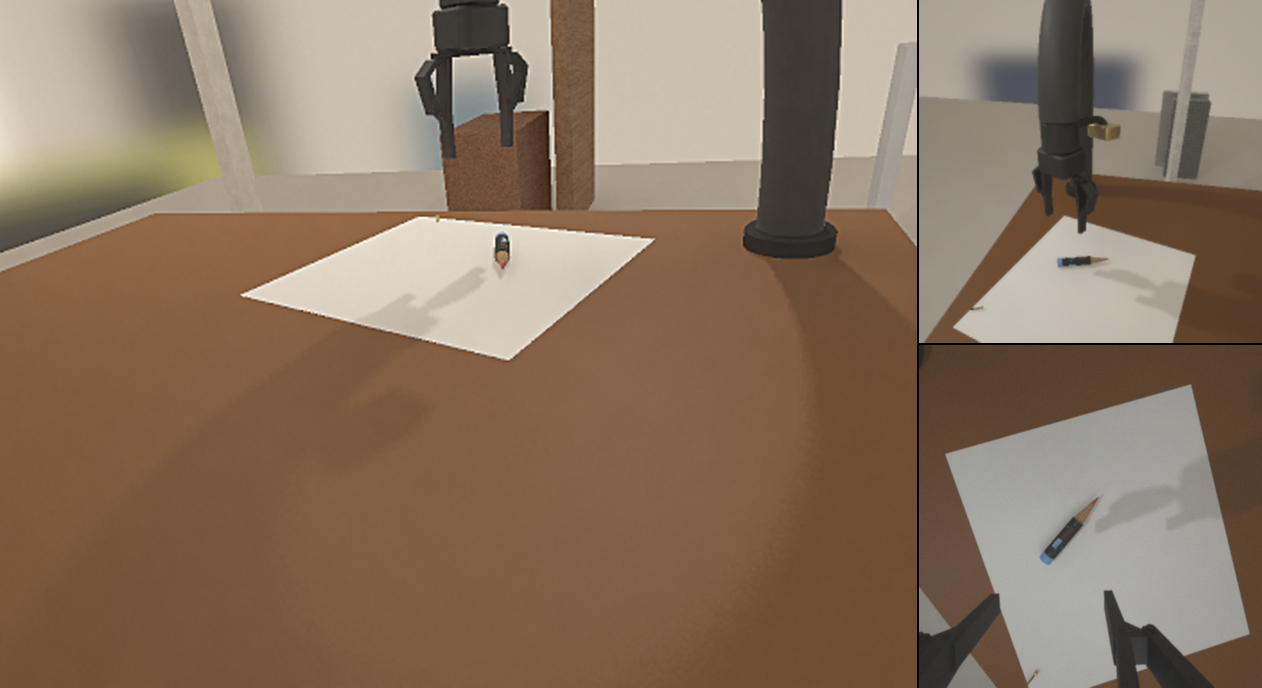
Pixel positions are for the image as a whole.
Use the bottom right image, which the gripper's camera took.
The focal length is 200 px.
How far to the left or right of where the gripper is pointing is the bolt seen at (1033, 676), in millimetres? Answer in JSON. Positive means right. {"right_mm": -47}
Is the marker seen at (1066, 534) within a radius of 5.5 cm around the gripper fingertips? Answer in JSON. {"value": false}
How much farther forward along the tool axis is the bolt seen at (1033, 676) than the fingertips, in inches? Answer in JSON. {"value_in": 4.4}
